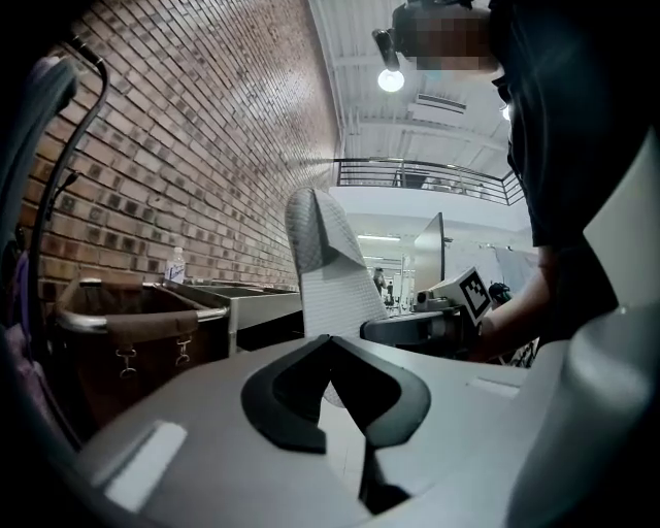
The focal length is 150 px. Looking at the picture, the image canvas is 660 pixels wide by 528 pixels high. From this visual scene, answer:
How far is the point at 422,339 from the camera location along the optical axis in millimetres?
162

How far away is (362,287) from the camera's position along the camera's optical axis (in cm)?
19.4

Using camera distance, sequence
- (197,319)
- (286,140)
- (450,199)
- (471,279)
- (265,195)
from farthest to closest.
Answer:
(450,199), (286,140), (265,195), (197,319), (471,279)

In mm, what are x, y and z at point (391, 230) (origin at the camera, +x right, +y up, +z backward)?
(1534, 795, -3673)

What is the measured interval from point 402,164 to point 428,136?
7.161 feet

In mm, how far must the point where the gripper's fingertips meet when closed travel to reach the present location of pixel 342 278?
83

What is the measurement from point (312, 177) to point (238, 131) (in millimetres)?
1493

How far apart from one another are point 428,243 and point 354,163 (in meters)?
2.897

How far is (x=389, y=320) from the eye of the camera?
16.3cm

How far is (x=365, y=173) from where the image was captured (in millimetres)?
3283

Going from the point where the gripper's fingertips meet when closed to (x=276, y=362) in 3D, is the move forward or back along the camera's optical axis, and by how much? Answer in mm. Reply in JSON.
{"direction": "back", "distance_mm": 36}

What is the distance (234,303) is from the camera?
312 millimetres

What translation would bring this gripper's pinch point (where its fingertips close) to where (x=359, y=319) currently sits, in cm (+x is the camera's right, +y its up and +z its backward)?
(2.7, -1.3, -6.4)

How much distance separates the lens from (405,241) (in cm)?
396.7

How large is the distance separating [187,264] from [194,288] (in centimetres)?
34.6

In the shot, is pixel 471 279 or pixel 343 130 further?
pixel 343 130

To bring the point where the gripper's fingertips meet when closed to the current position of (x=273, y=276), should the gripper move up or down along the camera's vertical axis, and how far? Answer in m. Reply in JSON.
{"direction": "down", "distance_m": 0.075}

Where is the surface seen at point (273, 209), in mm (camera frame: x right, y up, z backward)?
(-469, 446, -1241)

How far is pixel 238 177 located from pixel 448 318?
111.6 cm

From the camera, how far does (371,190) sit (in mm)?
2943

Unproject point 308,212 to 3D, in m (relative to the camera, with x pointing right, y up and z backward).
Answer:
(-0.026, 0.064, -0.195)

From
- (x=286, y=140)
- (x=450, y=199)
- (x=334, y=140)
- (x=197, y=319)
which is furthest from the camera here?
(x=334, y=140)

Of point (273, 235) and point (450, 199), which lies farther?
point (450, 199)

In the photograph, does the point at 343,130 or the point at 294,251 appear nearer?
the point at 294,251

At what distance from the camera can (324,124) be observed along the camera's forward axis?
2331 millimetres

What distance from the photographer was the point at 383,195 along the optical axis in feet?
9.488

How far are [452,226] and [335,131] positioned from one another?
140.85 inches
